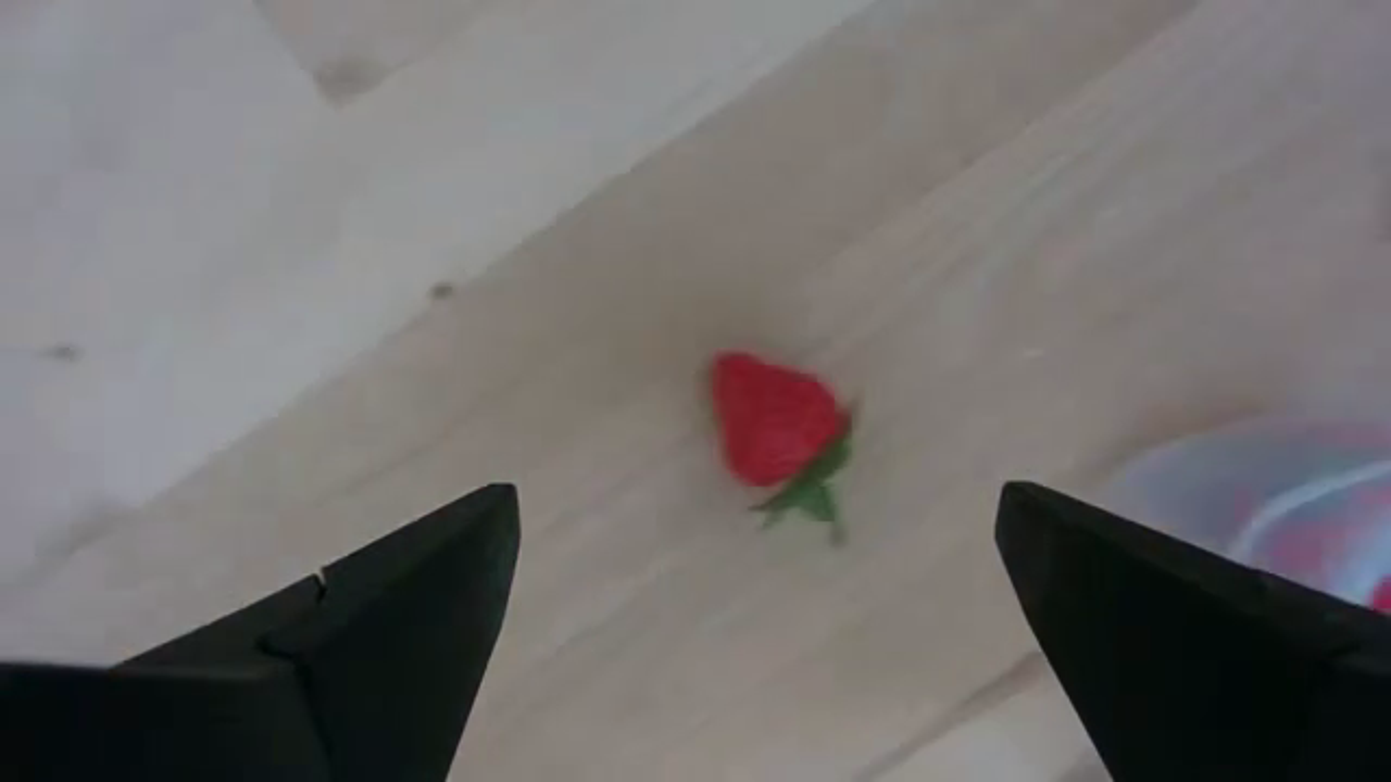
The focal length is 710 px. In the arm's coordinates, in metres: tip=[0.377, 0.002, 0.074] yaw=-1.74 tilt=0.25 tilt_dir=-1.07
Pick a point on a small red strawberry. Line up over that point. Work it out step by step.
Small red strawberry: pixel (785, 422)
Where the gripper would land: (680, 412)
Gap right in the picture ~ 0.021 m
Gap up in the picture ~ 0.002 m
Picture right, in the arm's axes = (cos(yaw), sin(yaw)) = (cos(-1.74), sin(-1.74)) = (-0.168, -0.986)
Picture up, in the arm's axes = (-sin(yaw), cos(yaw)) = (0.986, -0.168)
Move = gap right * picture right + gap up * picture up = 0.021 * (-0.168, -0.986) + 0.002 * (0.986, -0.168) = (-0.002, -0.021) m
Target = tip + move = (0.377, 0.002) + (-0.002, -0.021) = (0.375, -0.019) m
Length of the move = sqrt((-0.002)**2 + (-0.021)**2) = 0.021 m
Lined up before the move (within 0.02 m)? 0.021 >= 0.02, so no
